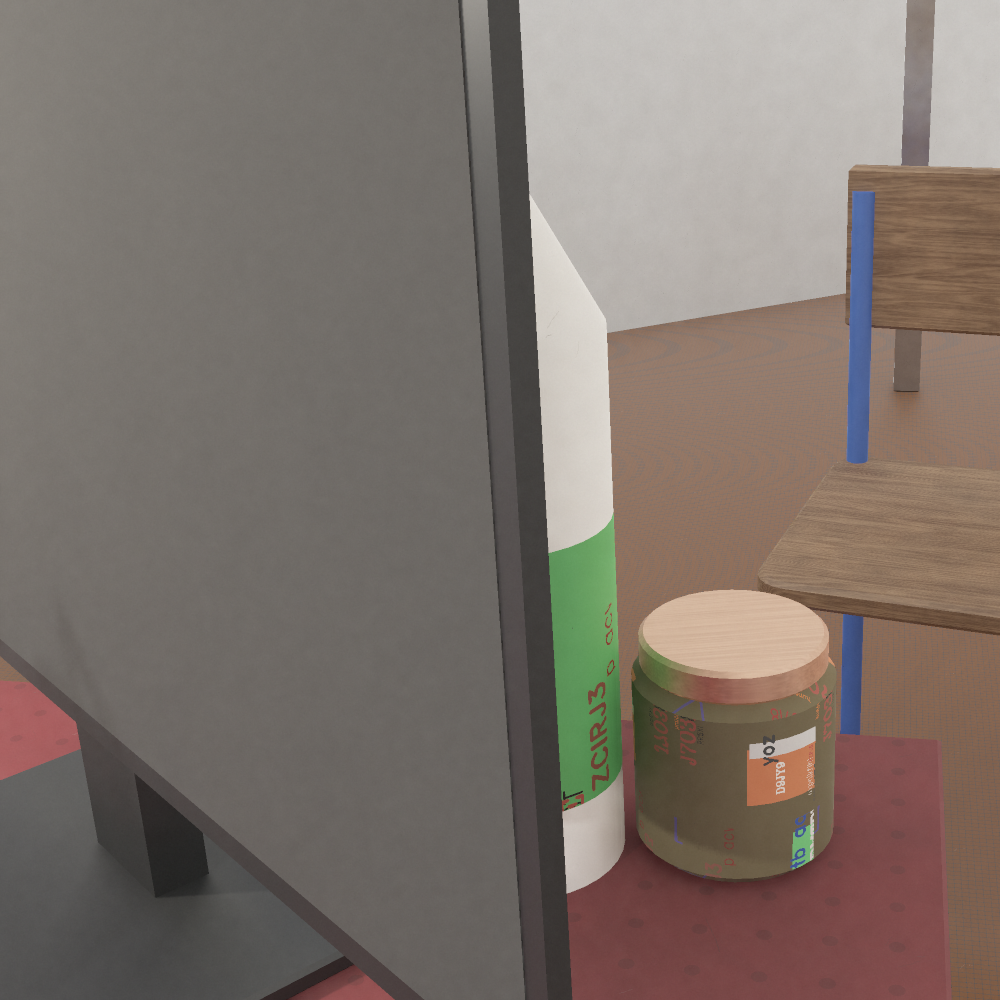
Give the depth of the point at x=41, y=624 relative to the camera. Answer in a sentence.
The depth of the point at x=41, y=624 is 651 millimetres.
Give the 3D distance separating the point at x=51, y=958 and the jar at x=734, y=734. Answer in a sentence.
From the point at x=51, y=958 to the jar at x=734, y=734 it is 282 millimetres.
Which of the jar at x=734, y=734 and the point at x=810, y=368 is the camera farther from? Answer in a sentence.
Given the jar at x=734, y=734 and the point at x=810, y=368, the farther one from the lens is the point at x=810, y=368.
